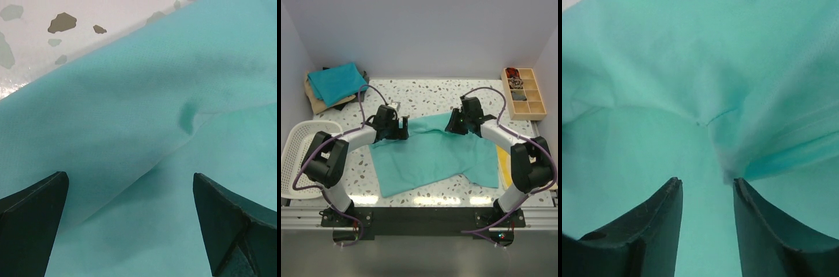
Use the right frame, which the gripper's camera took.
(1) how far is the shirt located at (x=775, y=152) off the gripper centerline, left or right, in millimeters?
Solution: 46 millimeters to the right
(2) How far into the scene is the shirt located at (x=775, y=152), counting from the camera, in millimeters?
Solution: 188 millimeters
